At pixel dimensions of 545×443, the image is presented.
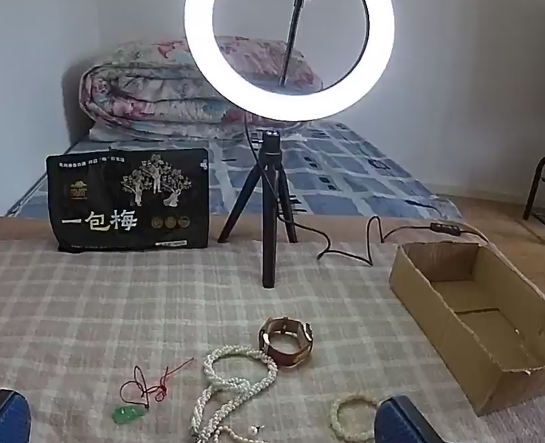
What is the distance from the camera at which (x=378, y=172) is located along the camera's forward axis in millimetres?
1171

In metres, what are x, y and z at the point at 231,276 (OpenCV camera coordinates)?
(-0.055, 0.074, 0.556)

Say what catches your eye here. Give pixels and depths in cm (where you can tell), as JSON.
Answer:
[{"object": "checked blanket", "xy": [97, 311], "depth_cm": 45.0}, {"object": "tripod", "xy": [269, 203], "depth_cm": 55.7}, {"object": "pearl necklace", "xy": [220, 409]}, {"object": "red cord", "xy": [159, 392]}, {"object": "brown watch", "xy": [287, 341], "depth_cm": 44.6}, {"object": "black snack bag", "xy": [129, 198], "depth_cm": 56.7}]

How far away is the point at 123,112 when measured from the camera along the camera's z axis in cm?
115.8

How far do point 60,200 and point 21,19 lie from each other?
54.5 cm

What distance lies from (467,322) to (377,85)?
4.917 ft

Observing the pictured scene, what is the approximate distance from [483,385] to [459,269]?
0.264 meters

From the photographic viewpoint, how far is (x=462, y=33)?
1.721 metres

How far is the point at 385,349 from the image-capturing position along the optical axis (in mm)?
449

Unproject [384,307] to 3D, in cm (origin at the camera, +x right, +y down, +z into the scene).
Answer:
(15.0, 10.8, 52.7)

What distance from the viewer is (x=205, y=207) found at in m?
0.601

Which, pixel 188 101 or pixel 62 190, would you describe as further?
pixel 188 101

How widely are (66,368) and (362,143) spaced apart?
4.270 feet

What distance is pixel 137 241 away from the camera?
58.2cm

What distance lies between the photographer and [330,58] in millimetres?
1706

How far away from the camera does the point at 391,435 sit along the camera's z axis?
0.094 metres

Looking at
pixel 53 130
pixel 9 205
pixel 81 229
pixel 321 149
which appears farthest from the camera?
pixel 321 149

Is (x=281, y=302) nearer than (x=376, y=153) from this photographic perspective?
Yes
